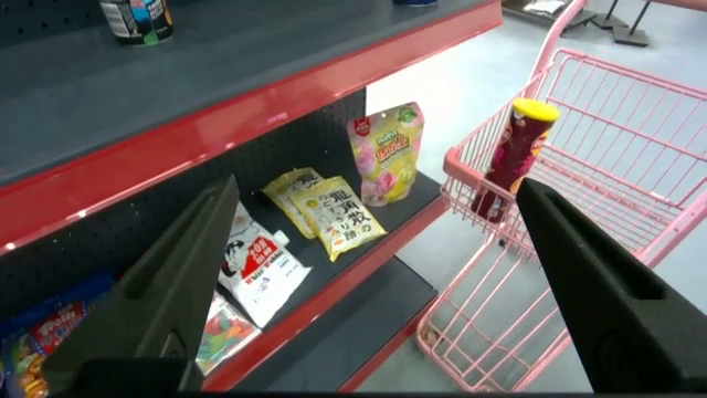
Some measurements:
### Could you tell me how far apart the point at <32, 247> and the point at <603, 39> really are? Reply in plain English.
Estimated: 383.1 centimetres.

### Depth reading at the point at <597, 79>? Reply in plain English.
The depth is 241.9 centimetres.

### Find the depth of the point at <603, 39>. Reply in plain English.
Somewhere near 295.5 centimetres.

